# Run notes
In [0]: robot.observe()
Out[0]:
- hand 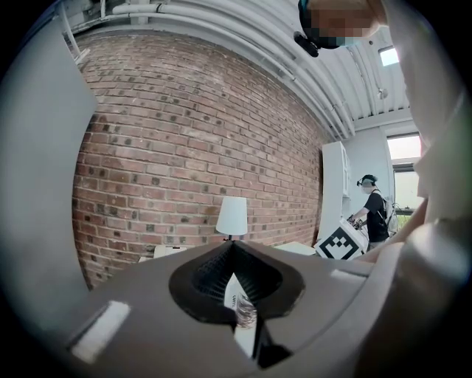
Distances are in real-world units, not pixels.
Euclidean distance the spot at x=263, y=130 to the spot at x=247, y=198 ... 54 centimetres
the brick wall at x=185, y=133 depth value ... 54 centimetres
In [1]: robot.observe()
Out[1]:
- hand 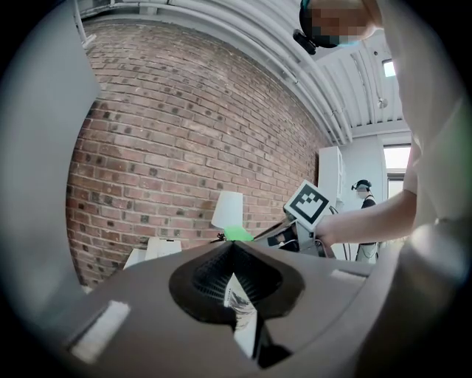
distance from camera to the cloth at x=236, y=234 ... 27 centimetres
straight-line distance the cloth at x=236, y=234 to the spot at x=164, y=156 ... 50 centimetres
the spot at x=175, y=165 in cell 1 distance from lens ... 52 centimetres
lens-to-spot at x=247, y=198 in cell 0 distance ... 73 centimetres
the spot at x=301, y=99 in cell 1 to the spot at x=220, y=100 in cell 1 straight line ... 146 centimetres
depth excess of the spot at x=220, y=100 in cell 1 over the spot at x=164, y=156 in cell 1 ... 14 centimetres
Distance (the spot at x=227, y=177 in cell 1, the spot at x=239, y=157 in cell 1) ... 16 centimetres
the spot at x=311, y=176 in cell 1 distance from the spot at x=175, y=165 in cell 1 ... 155 centimetres
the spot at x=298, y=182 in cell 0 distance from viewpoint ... 104 centimetres
